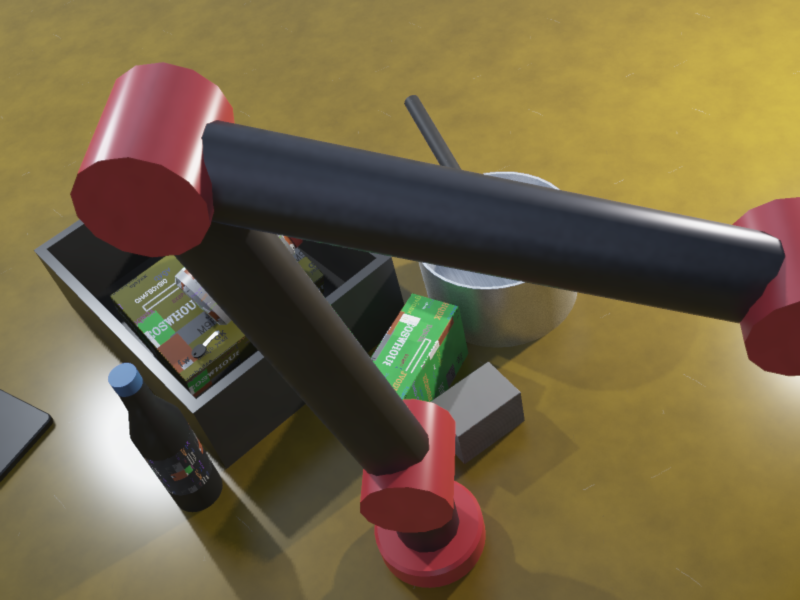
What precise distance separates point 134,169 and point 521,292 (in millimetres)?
615

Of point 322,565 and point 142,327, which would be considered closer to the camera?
point 322,565

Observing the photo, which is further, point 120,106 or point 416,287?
point 416,287

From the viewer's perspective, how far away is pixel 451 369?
3.804 ft

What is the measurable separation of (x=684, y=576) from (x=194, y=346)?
626mm

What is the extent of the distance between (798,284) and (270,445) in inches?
27.34

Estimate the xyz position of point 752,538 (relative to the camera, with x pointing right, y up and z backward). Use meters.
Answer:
(0.360, -0.244, -0.978)

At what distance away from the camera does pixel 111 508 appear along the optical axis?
1141 millimetres

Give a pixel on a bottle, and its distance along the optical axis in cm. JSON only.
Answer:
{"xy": [166, 442], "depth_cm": 101.5}

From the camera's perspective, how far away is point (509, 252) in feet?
2.110

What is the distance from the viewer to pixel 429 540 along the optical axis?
97.4cm

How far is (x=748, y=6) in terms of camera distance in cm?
155.7

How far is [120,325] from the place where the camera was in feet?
3.833

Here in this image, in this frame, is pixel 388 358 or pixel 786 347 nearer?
pixel 786 347

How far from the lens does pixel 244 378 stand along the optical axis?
109.0 cm

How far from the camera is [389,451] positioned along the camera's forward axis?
0.854 meters

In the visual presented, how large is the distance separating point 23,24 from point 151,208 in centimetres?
154.7

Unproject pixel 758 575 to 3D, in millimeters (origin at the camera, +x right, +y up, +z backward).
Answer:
(357, -274, -952)
